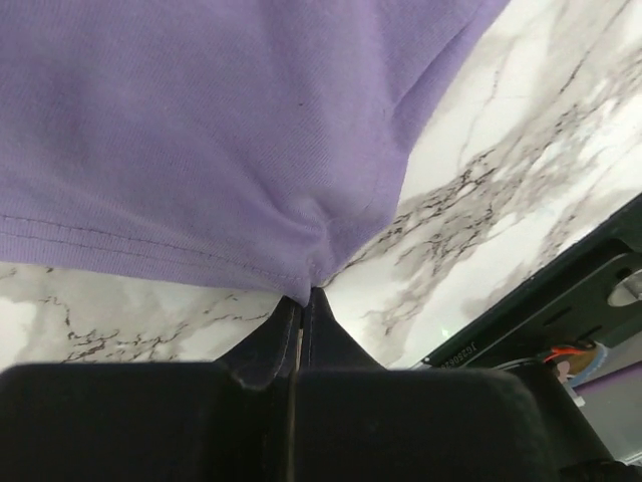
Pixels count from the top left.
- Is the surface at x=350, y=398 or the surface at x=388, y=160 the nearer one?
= surface at x=350, y=398
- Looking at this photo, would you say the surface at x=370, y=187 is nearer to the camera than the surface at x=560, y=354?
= Yes.
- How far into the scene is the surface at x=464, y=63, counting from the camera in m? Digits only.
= 0.104
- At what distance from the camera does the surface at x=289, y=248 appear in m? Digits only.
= 0.131
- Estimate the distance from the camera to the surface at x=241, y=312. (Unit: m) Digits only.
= 0.153
